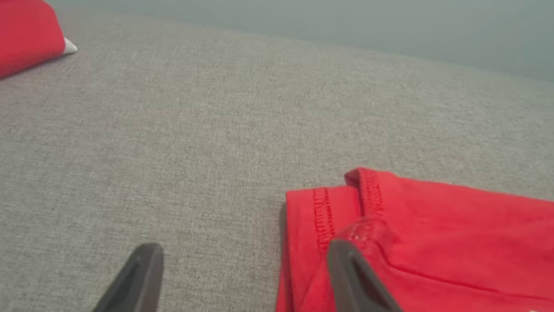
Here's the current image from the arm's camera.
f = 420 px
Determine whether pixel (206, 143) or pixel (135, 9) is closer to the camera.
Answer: pixel (206, 143)
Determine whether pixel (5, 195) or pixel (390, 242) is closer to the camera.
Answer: pixel (390, 242)
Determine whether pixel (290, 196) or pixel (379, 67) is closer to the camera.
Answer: pixel (290, 196)
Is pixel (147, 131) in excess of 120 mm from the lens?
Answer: yes
